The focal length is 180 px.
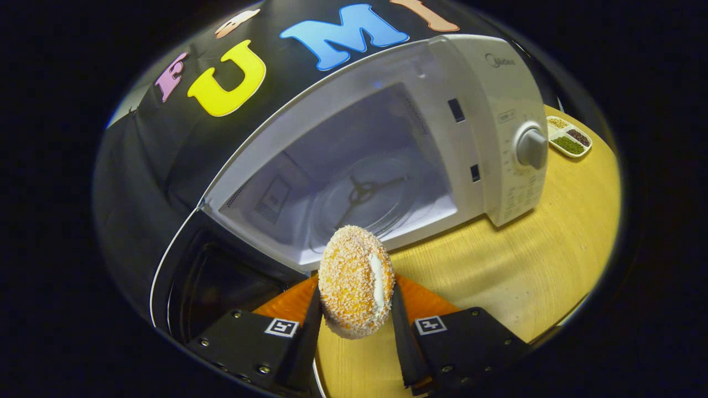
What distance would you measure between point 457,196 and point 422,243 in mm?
96

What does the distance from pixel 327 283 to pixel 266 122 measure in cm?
14.7

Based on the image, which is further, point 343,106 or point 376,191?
point 376,191

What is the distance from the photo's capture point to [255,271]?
0.211m

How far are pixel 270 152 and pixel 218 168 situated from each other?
0.614 metres

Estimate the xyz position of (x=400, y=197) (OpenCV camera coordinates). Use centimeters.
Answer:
(7.0, -1.0, 26.3)

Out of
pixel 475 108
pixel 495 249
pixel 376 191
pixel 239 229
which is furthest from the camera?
pixel 376 191

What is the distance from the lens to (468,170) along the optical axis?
151 mm

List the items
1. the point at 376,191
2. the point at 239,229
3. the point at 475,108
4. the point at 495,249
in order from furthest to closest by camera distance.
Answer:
1. the point at 376,191
2. the point at 239,229
3. the point at 495,249
4. the point at 475,108

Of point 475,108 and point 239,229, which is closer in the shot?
point 475,108

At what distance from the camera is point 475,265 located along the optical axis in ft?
0.555

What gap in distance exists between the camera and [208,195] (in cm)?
16.8

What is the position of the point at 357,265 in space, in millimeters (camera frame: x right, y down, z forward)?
(1, 48, 114)

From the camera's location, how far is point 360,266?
0.114m

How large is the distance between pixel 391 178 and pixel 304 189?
213 mm

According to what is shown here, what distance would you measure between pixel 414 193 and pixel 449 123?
148 millimetres

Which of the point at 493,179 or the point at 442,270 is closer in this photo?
the point at 493,179

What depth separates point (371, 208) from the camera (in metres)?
0.283

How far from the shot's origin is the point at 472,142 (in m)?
0.127

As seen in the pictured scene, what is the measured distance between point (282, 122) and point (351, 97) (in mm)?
57

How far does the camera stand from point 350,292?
10.3 cm

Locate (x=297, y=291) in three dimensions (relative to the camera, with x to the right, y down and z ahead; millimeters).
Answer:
(-42, 73, 110)

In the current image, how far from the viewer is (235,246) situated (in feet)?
0.651
